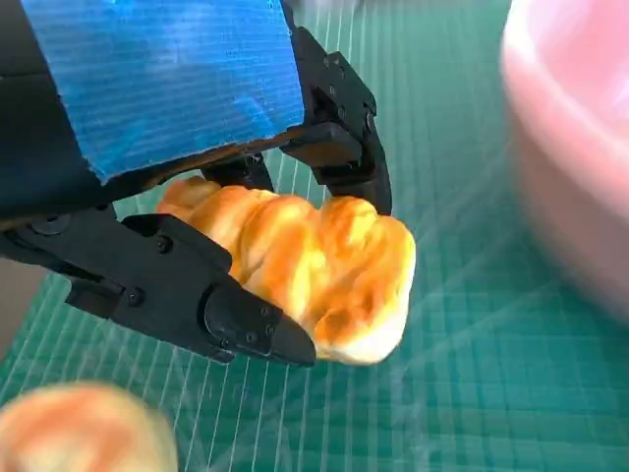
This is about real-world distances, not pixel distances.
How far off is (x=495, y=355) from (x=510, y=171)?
11.6cm

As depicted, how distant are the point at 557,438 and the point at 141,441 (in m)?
0.162

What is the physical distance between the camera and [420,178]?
239 mm

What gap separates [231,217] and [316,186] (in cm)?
12.0

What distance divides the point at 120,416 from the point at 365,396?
0.328 ft

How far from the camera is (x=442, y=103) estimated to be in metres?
0.275

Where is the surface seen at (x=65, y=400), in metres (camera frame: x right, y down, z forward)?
(-0.094, 0.062, 0.145)

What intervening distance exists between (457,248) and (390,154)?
80 mm

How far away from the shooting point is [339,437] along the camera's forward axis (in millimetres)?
164

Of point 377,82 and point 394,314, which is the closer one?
point 394,314

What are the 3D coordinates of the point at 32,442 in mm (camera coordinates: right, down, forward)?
(-94, 68, 128)

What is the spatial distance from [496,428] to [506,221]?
0.108 metres

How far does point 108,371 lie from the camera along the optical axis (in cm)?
19.5

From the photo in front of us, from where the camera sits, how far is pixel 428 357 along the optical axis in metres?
0.178

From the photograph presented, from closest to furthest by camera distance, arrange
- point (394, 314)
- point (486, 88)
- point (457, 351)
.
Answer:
point (394, 314), point (457, 351), point (486, 88)

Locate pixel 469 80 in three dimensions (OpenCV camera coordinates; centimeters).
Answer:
(11.7, -11.8, 28.6)

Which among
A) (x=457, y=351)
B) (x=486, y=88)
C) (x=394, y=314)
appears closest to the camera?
(x=394, y=314)

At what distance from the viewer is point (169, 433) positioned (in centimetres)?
16.0

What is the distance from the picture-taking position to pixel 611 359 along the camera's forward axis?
0.166 metres

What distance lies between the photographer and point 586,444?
0.150 metres

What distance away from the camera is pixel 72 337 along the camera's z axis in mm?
208

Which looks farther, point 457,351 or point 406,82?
point 406,82

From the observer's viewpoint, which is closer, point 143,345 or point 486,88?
point 143,345
